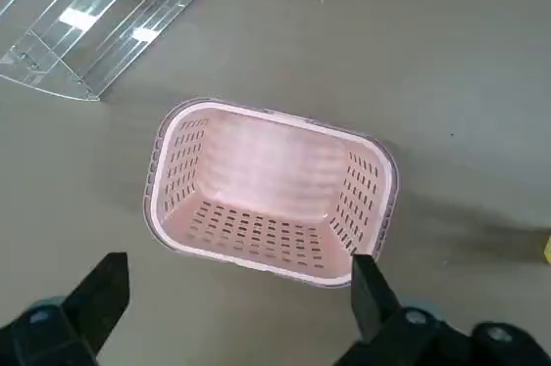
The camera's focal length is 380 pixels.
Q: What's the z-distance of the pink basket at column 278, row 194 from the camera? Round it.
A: 64 cm
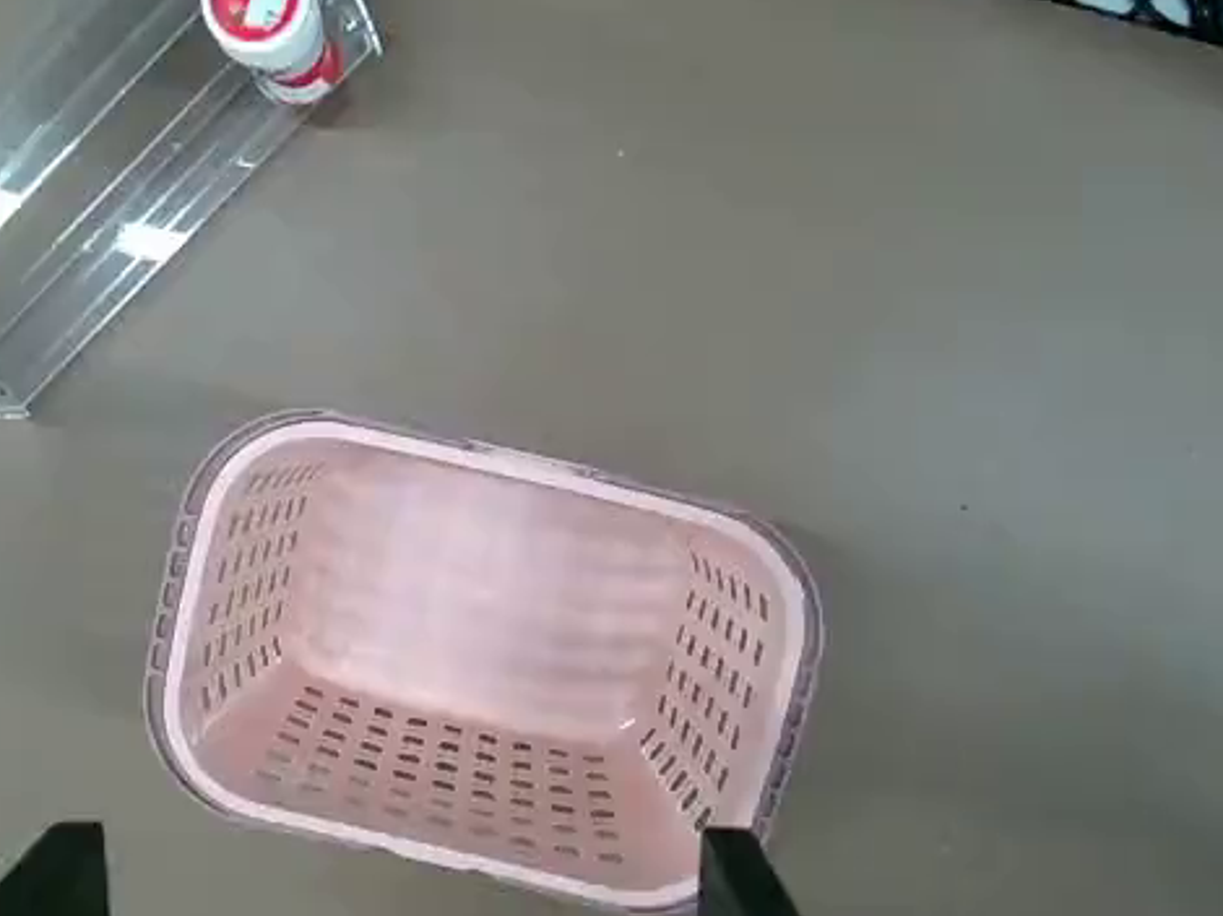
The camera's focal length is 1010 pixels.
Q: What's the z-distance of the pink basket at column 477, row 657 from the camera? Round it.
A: 64 cm
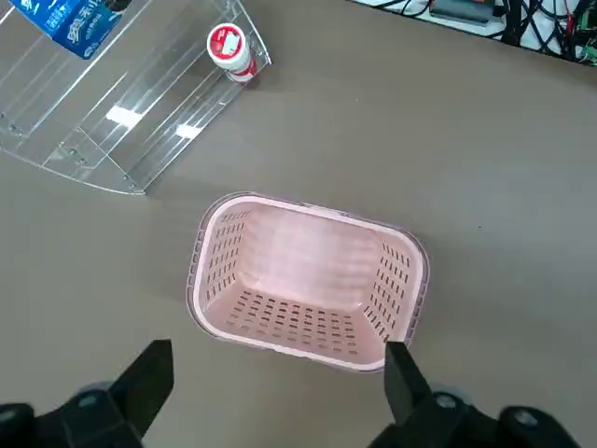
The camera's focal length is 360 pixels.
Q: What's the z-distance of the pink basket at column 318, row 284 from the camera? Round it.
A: 64 cm
